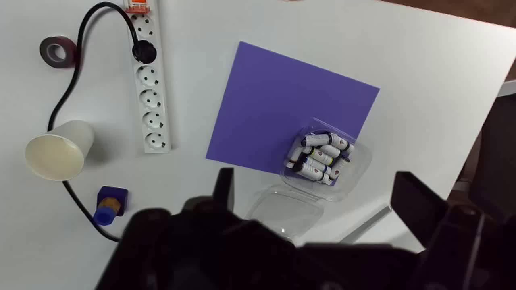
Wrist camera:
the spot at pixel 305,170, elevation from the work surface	4.4 cm
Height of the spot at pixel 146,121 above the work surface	2.2 cm
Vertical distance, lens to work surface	58.8 cm
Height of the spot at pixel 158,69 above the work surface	2.5 cm
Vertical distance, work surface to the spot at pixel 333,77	0.0 cm
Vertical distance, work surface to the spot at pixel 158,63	2.4 cm
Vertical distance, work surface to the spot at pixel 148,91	2.3 cm
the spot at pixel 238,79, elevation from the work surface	0.0 cm
